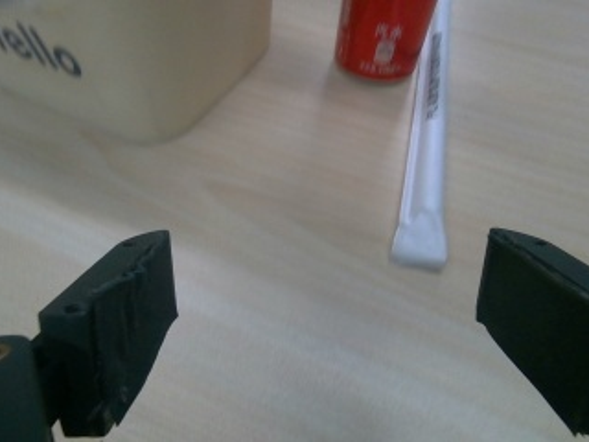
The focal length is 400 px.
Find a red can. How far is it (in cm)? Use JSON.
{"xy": [383, 24], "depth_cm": 22.9}
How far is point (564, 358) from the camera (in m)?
0.070
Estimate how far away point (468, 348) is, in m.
0.167
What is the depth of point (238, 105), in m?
0.248
